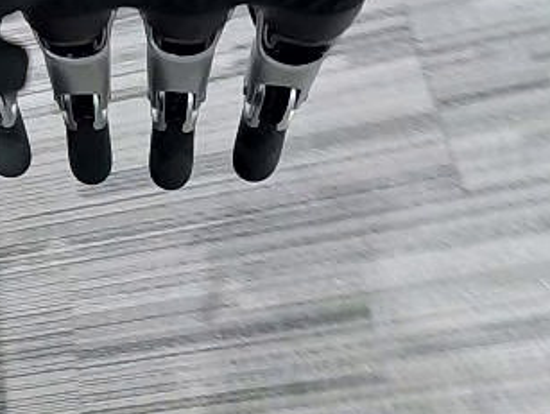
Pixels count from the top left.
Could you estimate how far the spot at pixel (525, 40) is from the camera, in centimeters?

roughly 76.4 cm

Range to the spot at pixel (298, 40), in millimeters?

roughly 133 mm

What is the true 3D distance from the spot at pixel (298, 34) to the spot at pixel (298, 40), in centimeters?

roughly 0.4 cm

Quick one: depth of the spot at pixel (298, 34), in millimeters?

roughly 129 mm

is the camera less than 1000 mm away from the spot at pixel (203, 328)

yes

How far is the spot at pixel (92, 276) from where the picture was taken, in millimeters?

roughly 616 mm

